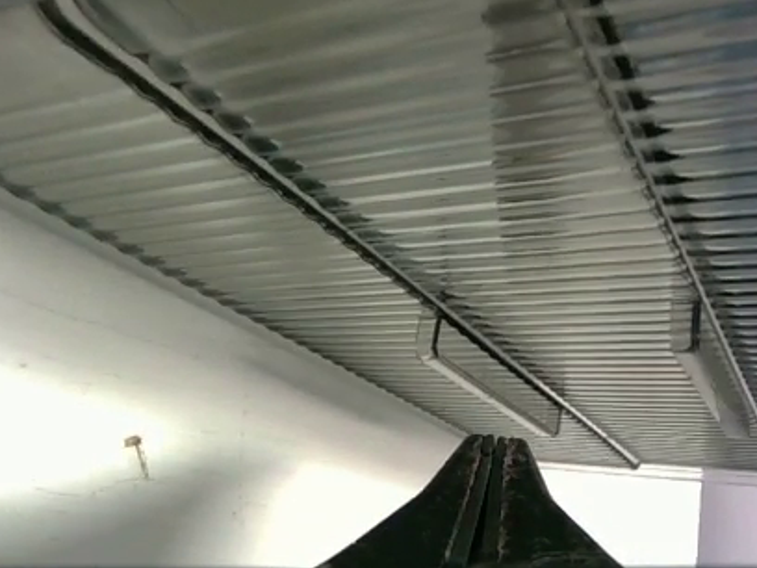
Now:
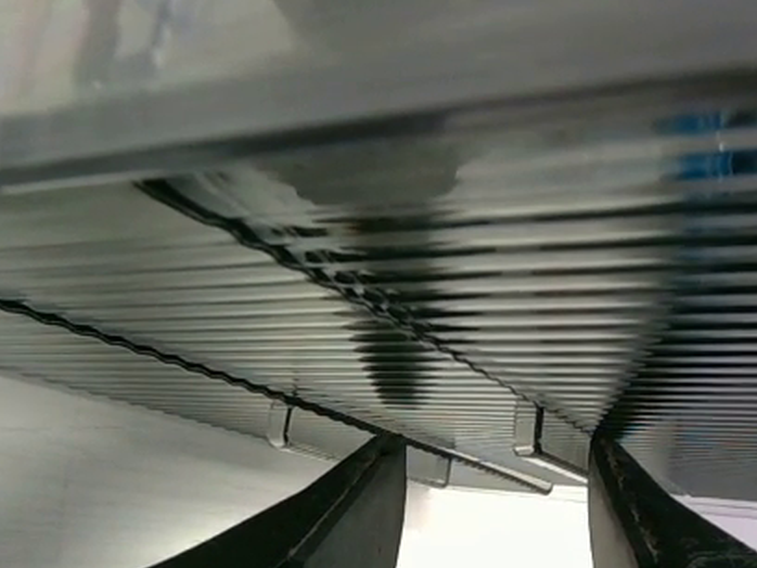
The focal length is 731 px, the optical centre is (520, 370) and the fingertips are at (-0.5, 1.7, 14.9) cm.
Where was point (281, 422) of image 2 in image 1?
[429, 333]
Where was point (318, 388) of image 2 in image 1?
[466, 275]
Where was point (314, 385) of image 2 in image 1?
[463, 267]
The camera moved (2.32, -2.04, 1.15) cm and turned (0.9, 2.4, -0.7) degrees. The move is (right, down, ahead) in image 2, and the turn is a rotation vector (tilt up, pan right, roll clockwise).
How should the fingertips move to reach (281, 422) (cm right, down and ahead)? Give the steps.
Match in image 1: (429, 333)
Lens distortion: small
With the camera's turn undone = (429, 333) rotated by (-0.9, -2.4, 0.7) degrees = (398, 343)
Disparity in x = 398 - 281 = 117 px
Pixels from centre = 398 - 520 = -122 px
Depth = (focal length * move right - pixels from centre * move ahead) / disparity = (731 * 2.32 - (-122) * 1.15) / 117 = (1695.92 - (-140.3)) / 117 = 1836.22 / 117 = 15.7 cm
Right of the camera = (x - centre x) * depth / focal length = (281 - 520) * 15.7 / 731 = -5.1 cm
Down from the camera = (y - centre y) * depth / focal length = (422 - 370) * 15.7 / 731 = 1.1 cm
Offset = (right, down, depth) - fingertips = (-5.1, 1.1, 15.7) - (-0.5, 1.7, 14.9) = (-4.6, -0.6, 0.8) cm
Would closing now pinch that exact spot? maybe
